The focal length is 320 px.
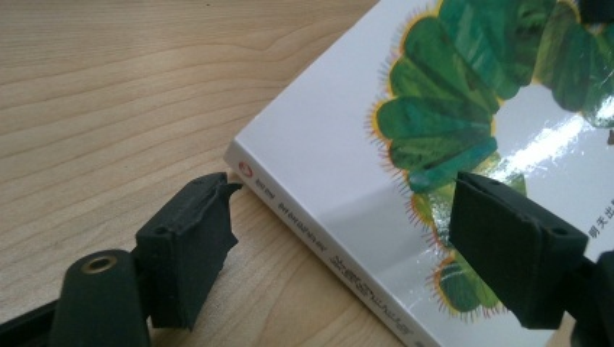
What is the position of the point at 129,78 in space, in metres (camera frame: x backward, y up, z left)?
(-0.137, 0.042, 0.078)

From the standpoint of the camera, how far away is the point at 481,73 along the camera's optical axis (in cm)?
13.8

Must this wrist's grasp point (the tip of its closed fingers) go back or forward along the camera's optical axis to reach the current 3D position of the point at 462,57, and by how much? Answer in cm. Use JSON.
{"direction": "forward", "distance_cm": 2.3}

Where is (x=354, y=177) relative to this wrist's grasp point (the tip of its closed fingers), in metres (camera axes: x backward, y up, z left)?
(0.011, 0.006, -0.005)

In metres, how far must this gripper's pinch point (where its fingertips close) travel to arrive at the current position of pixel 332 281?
0.038

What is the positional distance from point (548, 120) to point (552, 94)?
0.041 ft

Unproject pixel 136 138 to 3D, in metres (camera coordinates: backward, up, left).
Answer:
(-0.124, 0.014, 0.068)

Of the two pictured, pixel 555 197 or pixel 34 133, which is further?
pixel 555 197

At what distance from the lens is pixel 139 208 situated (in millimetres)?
110

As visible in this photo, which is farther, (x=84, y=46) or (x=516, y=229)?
(x=84, y=46)

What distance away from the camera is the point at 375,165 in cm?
10.6

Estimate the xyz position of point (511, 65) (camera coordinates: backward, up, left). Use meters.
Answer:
(-0.141, 0.049, -0.092)

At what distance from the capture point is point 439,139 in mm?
118

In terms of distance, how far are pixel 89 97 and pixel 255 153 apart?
8.1 centimetres

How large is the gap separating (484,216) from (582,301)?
0.026 meters

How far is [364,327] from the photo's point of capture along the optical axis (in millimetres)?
121

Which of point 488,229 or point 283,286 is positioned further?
point 283,286

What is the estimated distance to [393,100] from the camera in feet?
0.372

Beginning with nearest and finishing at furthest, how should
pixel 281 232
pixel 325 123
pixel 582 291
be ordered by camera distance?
pixel 582 291 < pixel 325 123 < pixel 281 232

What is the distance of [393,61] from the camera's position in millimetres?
117

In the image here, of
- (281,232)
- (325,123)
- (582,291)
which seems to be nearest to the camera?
(582,291)

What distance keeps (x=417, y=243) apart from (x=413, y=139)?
0.121 ft

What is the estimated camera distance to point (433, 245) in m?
0.106

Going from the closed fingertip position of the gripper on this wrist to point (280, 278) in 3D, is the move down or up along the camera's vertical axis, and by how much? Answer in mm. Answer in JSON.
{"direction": "down", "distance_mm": 32}

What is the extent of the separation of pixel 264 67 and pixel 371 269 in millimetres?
126

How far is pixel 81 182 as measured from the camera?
0.107 m

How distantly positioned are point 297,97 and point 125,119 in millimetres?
74
